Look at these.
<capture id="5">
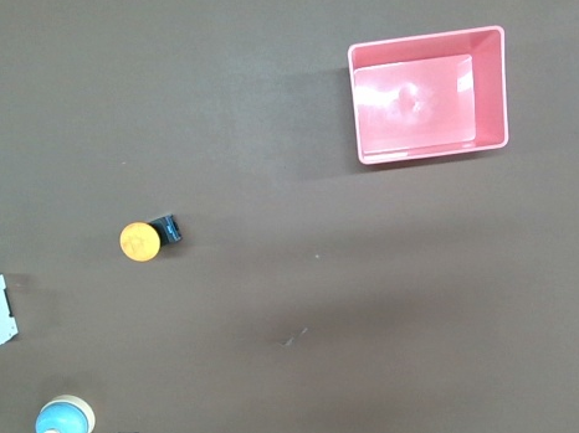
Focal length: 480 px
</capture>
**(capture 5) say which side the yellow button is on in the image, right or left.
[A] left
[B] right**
[A]

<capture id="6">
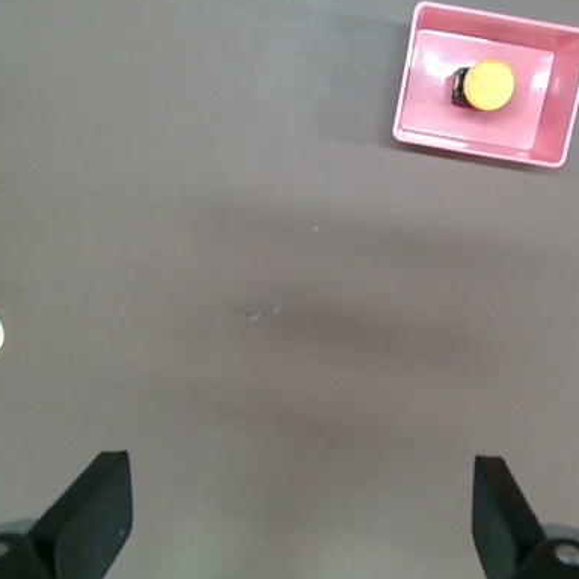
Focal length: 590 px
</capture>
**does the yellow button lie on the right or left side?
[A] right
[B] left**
[A]

